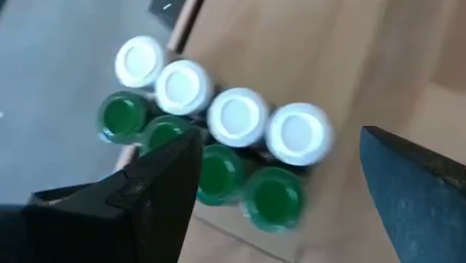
Operator: In a frame centered on the white lid at (300, 130) with image x pointing right, is the x coordinate of the white-topped jar at (185, 86) negative or positive? Format: JSON
Robot: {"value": "negative"}
Operator: From the viewpoint of someone standing in front of the camera but facing toward the lens, on which side, right or left, does the white-topped jar at (185, 86) sit relative to the white lid at (300, 130)? Format: JSON
Robot: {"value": "right"}
